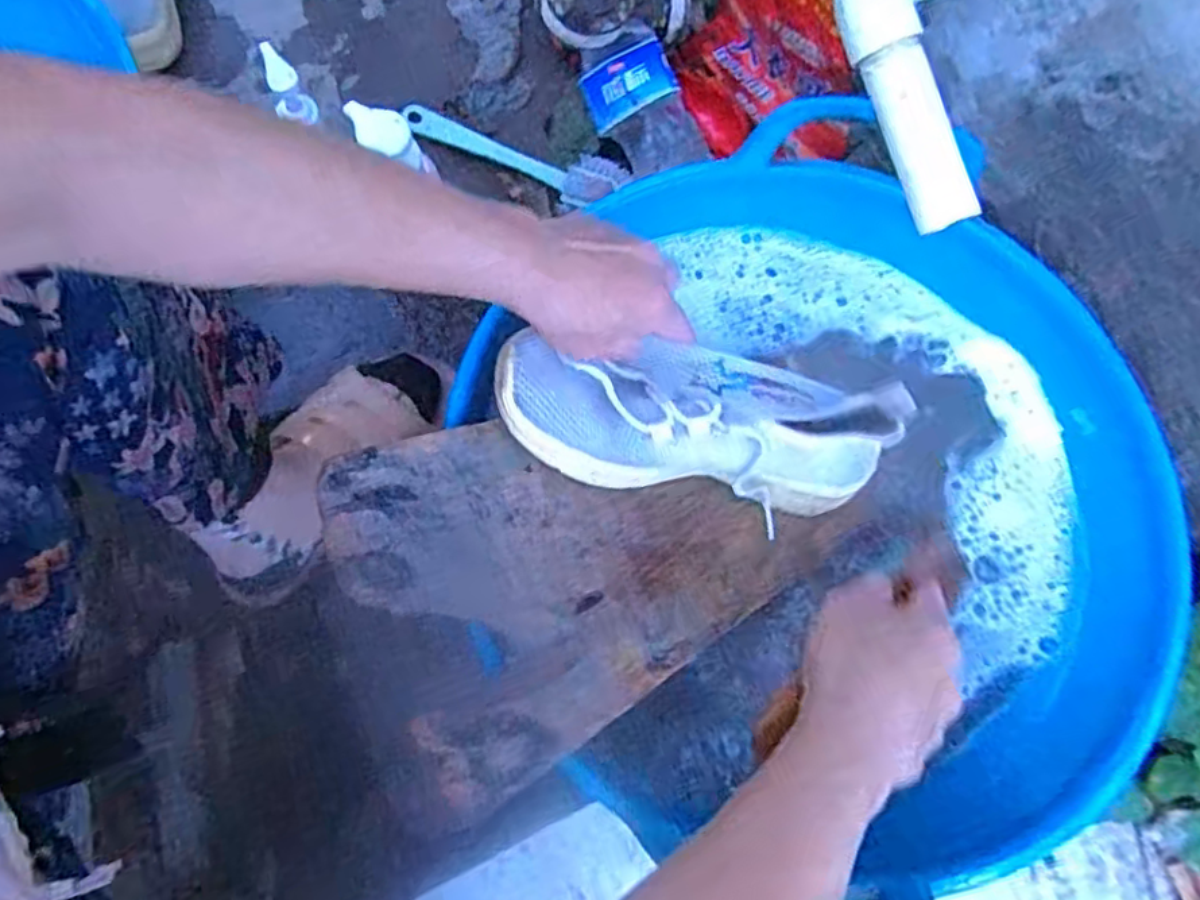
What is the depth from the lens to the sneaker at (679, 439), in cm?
41.5
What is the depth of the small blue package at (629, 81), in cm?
63.0
